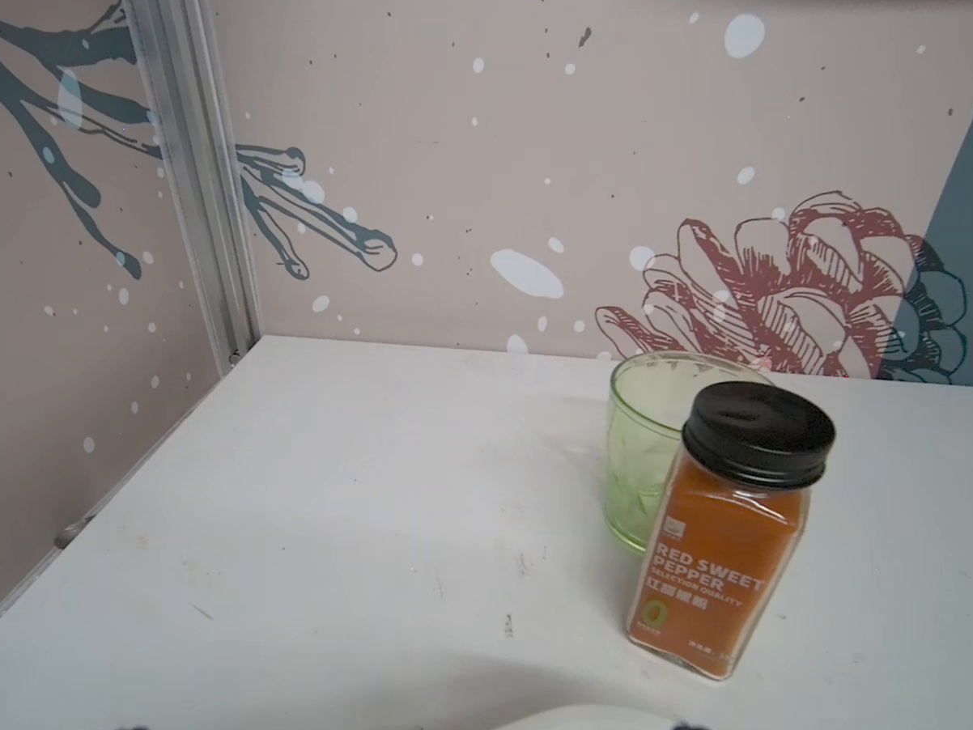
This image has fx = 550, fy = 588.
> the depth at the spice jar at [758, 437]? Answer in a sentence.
In camera coordinates, the spice jar at [758, 437] has a depth of 17.3cm.
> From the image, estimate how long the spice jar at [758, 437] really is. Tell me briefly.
Tip to tip, the spice jar at [758, 437] measures about 10.7cm.
